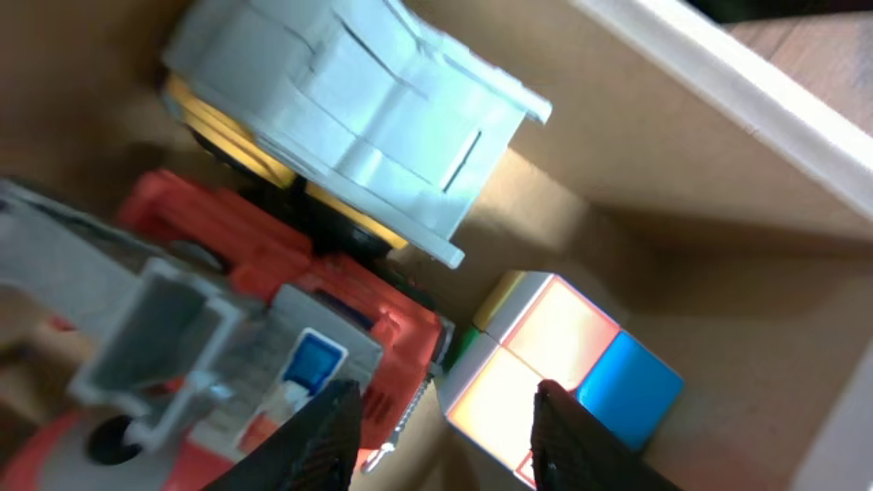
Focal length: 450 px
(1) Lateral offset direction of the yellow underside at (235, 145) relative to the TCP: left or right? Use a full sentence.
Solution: In this image, the yellow underside at (235, 145) sits on the gripper's left.
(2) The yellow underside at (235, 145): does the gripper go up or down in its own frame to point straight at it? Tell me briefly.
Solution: It's up in the gripper's frame.
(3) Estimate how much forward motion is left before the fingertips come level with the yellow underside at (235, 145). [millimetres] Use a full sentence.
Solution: Depth-wise, along the approach, the yellow underside at (235, 145) lies in front of the fingers by 49 millimetres.
